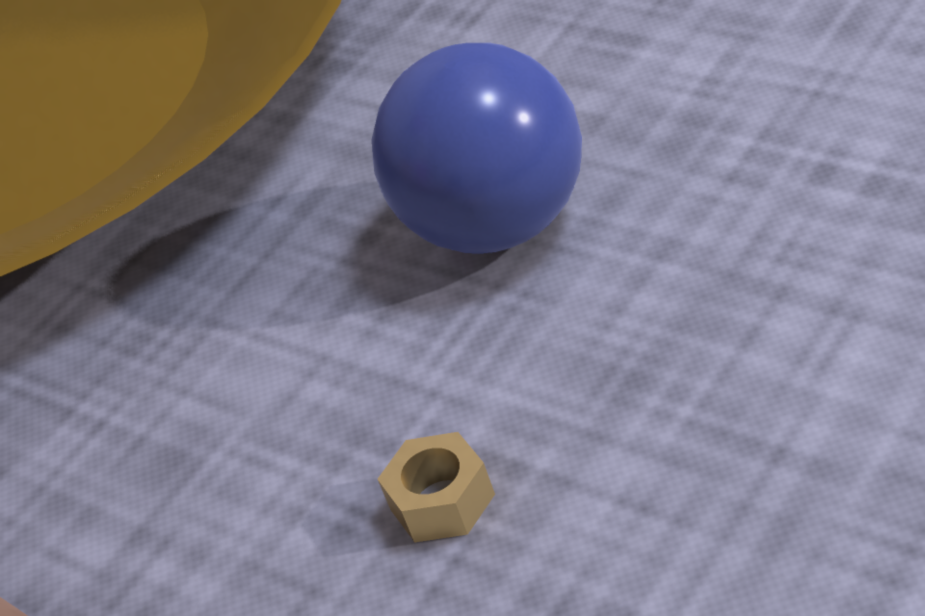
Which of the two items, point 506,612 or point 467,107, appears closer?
point 506,612

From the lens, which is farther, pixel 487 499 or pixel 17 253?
pixel 17 253

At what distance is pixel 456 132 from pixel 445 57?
1.7 centimetres

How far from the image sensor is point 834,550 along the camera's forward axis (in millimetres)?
299

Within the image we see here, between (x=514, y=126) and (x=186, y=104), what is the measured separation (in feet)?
0.356

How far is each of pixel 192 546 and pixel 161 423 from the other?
33mm

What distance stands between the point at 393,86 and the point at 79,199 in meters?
0.088

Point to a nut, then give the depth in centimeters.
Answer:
[431,469], 32.8 centimeters

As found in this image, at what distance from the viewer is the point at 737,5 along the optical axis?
0.409 m

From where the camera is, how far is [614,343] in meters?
0.345

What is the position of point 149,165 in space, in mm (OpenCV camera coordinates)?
(-66, -30, 405)

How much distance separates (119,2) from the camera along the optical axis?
1.532 ft

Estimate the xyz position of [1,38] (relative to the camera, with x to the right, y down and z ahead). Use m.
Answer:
(-0.113, -0.066, 0.469)

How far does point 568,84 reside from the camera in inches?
15.91

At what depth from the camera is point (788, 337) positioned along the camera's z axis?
13.18 inches

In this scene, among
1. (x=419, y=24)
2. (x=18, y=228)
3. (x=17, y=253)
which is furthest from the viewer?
(x=419, y=24)

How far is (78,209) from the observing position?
1.317 feet

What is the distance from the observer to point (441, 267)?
0.372 metres
